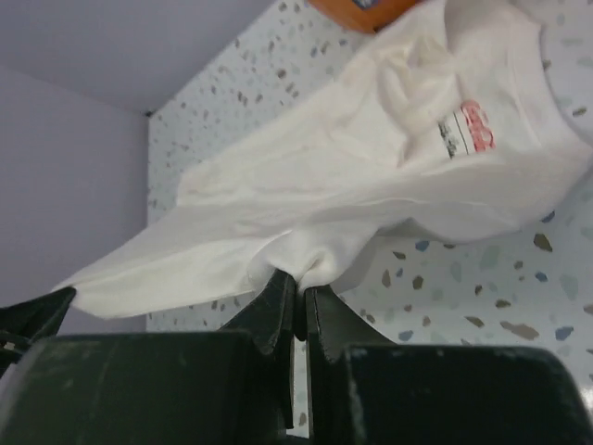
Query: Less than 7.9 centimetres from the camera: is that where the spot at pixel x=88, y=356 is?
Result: Yes
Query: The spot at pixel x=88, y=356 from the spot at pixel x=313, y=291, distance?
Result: About 0.080 metres apart.
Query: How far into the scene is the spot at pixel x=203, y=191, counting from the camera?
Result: Roughly 0.677 metres.
